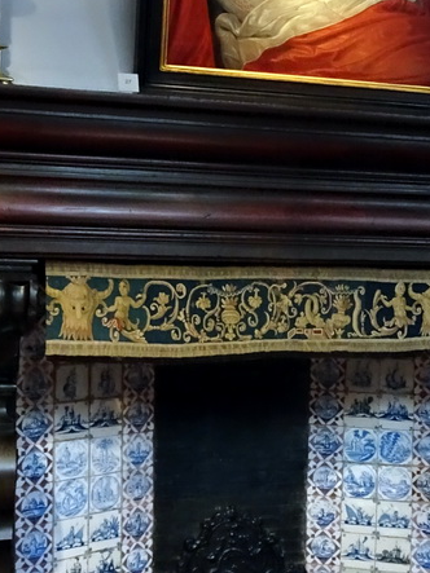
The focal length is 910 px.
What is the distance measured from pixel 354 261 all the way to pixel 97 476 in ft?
3.20

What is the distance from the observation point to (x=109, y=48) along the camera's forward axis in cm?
214

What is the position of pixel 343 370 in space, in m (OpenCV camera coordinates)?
(0.40, 0.26, 2.77)

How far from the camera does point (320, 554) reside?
2.81 m

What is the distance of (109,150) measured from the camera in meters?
1.99

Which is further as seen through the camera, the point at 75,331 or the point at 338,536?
the point at 338,536

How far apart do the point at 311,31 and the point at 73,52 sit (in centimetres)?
56

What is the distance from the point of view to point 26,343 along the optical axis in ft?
7.95

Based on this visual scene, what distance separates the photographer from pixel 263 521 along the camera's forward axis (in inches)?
108

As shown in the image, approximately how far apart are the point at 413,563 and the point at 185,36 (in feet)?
5.62

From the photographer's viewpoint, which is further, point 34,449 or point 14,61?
point 34,449

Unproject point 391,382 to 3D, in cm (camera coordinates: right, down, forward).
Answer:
(54, 30, 275)

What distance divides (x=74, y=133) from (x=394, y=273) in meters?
0.85

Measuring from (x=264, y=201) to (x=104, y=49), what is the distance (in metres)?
0.51

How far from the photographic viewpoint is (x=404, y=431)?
2750 mm

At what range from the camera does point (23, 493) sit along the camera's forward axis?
2.45 metres

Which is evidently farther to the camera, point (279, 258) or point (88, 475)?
point (88, 475)

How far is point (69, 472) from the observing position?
2528 millimetres

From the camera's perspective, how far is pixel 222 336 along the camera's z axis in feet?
7.07

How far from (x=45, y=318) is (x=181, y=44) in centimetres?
70

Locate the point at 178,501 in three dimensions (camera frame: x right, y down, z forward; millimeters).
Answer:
(-107, 638, 2693)
